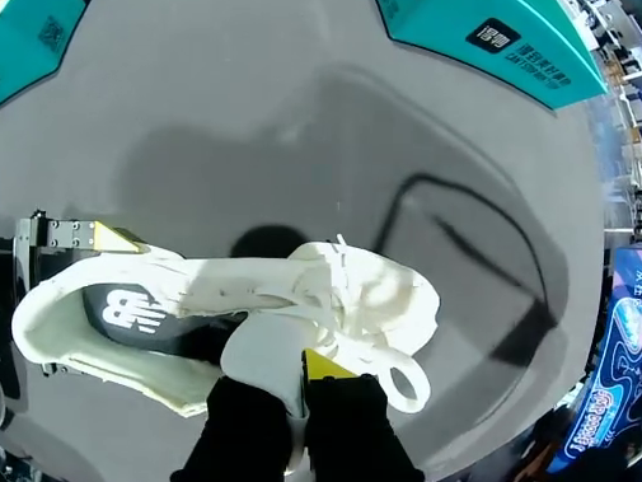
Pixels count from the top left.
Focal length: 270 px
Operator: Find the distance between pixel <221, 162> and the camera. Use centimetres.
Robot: 20.4 centimetres
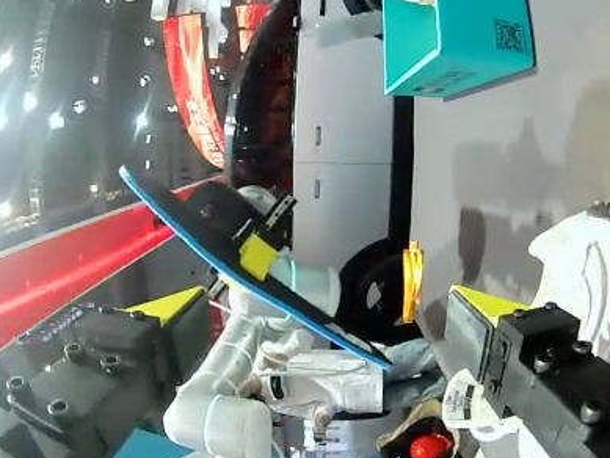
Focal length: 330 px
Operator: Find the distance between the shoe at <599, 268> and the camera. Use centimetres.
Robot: 15.9 centimetres
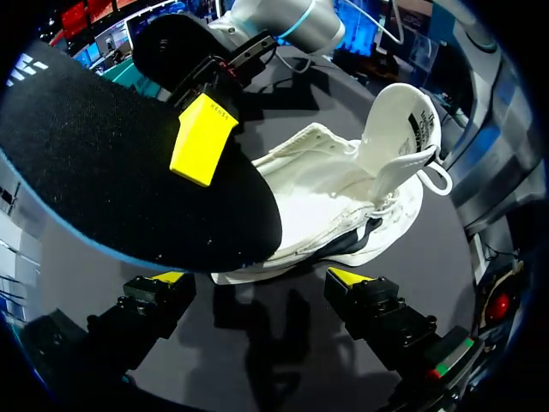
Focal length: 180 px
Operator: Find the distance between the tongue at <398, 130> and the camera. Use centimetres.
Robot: 9.0 centimetres
